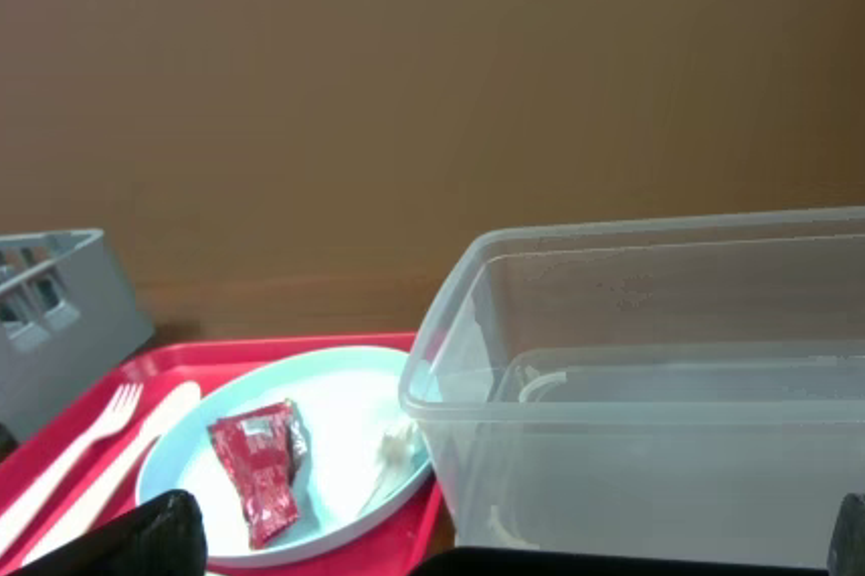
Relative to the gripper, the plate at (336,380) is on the left.
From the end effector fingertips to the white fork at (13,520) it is 41.2 centimetres.
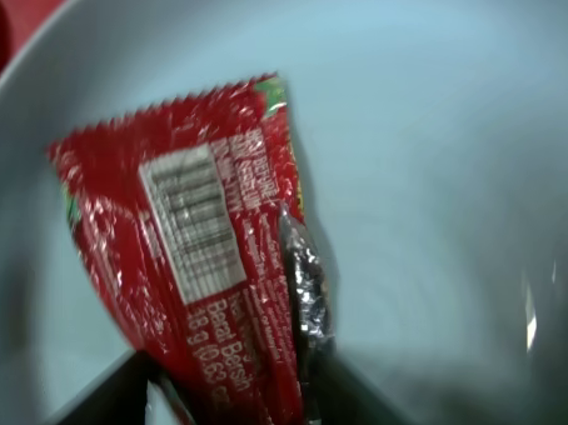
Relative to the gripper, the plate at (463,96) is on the right.
